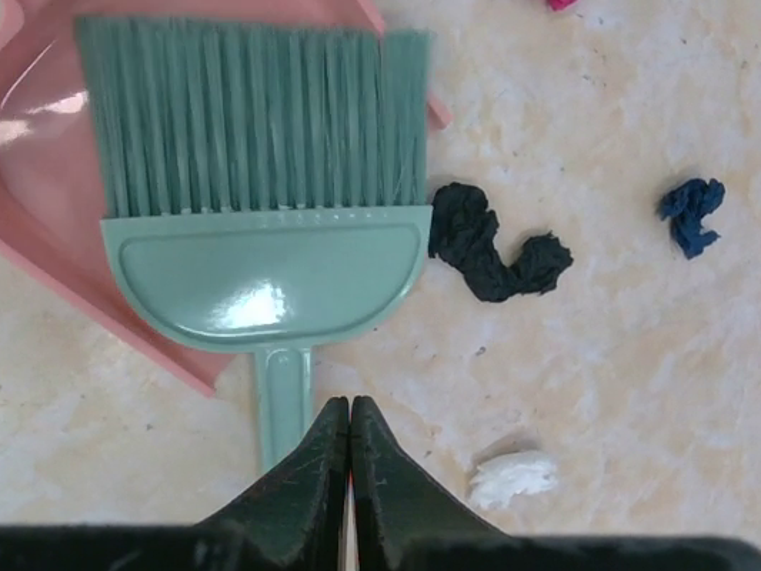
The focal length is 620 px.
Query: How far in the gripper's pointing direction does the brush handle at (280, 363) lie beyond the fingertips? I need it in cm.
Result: ~5.6 centimeters
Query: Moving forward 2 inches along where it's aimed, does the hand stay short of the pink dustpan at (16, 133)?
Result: Yes
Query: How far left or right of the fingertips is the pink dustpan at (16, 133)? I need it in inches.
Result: Left: 4.2 inches
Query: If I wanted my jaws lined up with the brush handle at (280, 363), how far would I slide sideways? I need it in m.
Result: Left: 0.028 meters
